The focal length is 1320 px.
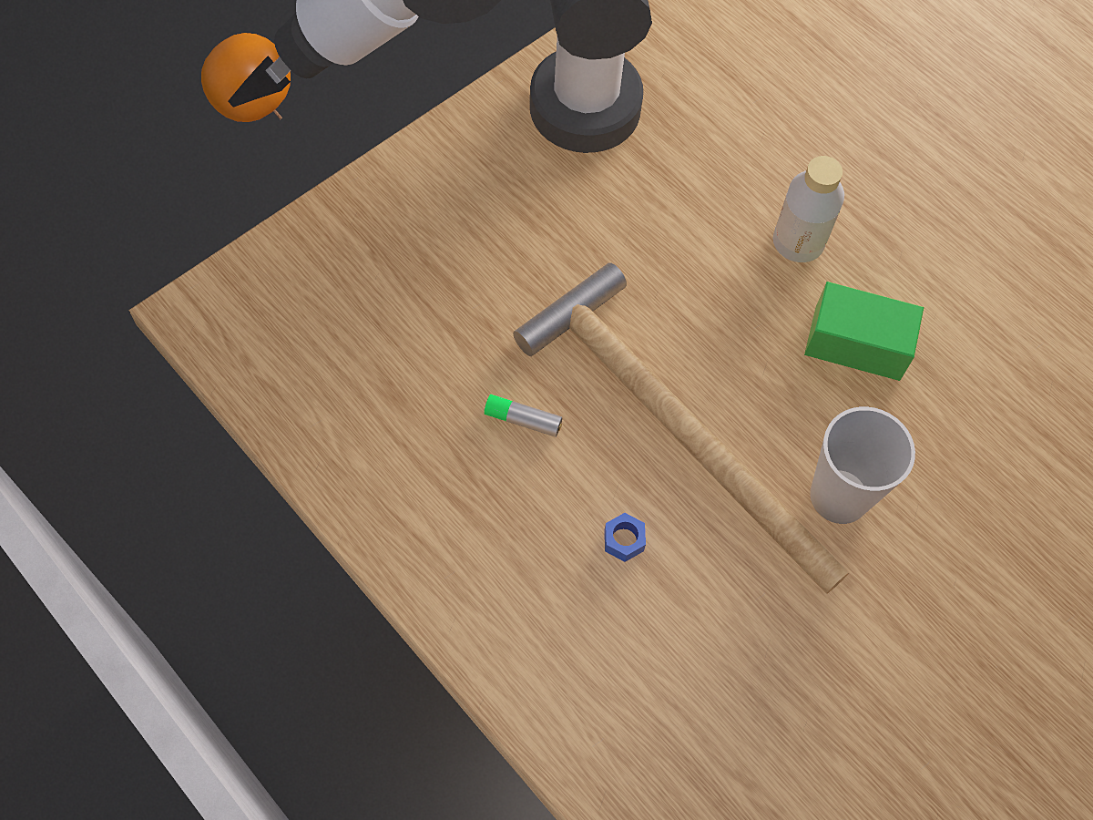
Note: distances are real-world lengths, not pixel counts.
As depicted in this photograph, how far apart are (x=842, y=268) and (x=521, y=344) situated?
1.007 feet

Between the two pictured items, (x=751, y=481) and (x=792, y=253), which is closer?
(x=751, y=481)

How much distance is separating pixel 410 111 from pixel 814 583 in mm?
1328

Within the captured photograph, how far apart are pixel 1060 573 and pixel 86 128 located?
166.6 cm

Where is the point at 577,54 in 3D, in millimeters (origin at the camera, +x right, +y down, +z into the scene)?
(27, -307, 1138)

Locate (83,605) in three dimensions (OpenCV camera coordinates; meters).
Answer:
(-0.296, 0.125, 0.843)

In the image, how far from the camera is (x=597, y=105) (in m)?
1.226

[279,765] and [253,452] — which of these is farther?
[279,765]

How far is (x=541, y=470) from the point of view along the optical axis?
1.114 metres

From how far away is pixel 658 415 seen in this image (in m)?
1.121

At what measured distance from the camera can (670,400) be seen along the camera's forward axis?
44.01 inches

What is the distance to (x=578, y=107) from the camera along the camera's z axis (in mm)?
1230

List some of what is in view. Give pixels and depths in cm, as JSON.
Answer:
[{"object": "block", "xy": [864, 331], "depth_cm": 112.8}, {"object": "battery", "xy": [523, 415], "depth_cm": 111.6}]

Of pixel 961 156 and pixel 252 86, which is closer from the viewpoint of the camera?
pixel 252 86

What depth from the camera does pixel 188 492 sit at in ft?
6.101

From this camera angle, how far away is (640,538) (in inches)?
42.20

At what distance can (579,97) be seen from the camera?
121.7 centimetres

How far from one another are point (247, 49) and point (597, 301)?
1.226 ft
